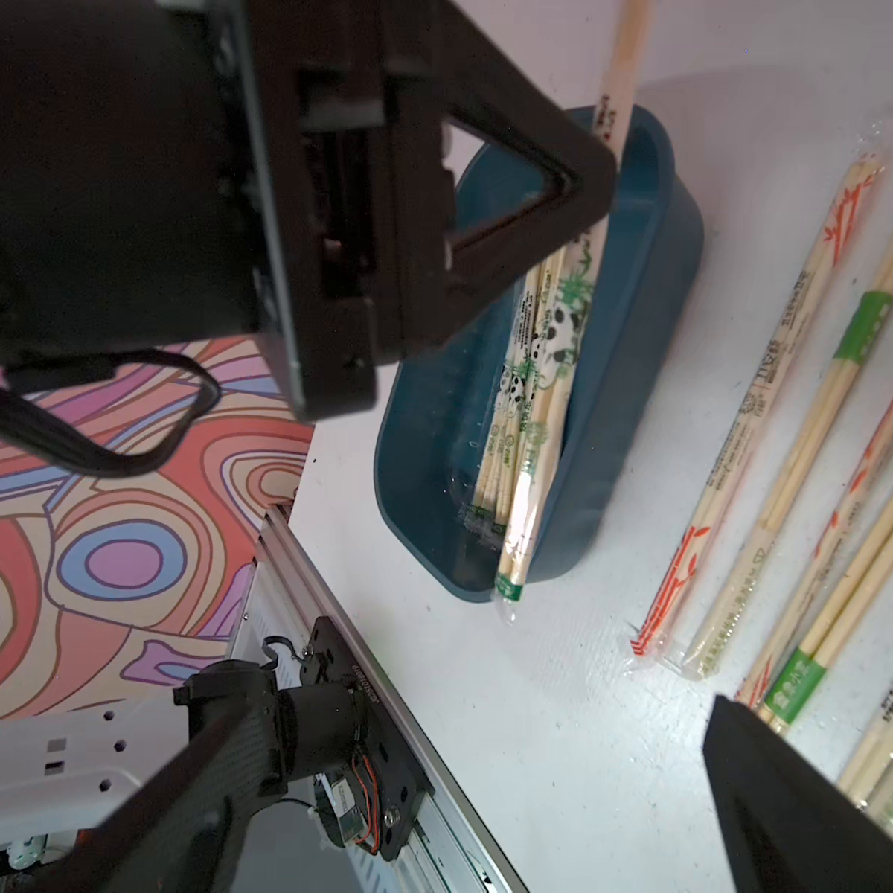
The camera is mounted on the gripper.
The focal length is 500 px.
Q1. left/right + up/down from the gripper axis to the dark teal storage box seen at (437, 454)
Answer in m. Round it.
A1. left: 0.05m; down: 0.09m

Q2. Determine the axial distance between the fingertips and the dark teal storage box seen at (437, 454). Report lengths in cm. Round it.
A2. 28cm

